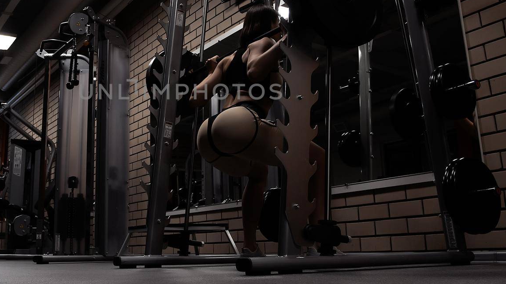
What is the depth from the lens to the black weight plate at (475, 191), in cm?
206.1
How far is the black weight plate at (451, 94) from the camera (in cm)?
221.9
